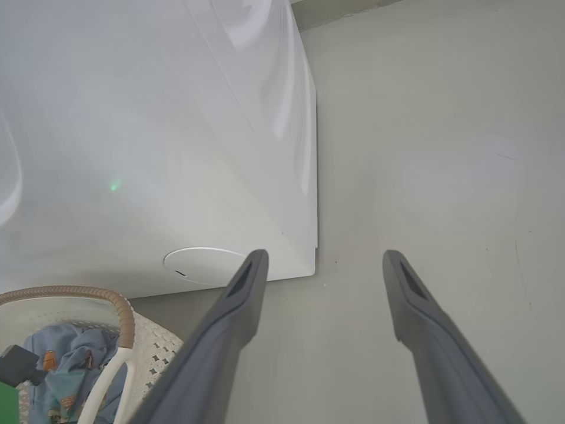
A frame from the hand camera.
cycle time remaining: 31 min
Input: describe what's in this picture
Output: A gripper's two grey fingers reach over a plain grey floor, with a white appliance at the upper left and a basket of blue clothes at the lower left.
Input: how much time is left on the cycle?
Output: 31 min
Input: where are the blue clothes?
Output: They're inside the laundry basket at the lower left.
Input: What's the distance to the round white cover located at (205, 264) from the camera position? Roughly is fine.
Output: about 321 mm
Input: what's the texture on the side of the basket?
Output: perforated with small holes
Input: Can you tell how far the white washing machine located at (146, 148) is from the camera? Roughly is fine.
Output: about 183 mm
